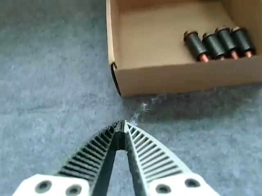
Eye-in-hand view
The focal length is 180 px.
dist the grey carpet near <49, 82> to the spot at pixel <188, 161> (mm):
201
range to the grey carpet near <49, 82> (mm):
253
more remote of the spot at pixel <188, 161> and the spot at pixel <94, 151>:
spot at pixel <188, 161>
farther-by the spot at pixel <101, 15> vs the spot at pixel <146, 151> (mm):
222
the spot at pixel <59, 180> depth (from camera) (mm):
74
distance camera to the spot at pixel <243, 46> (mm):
230
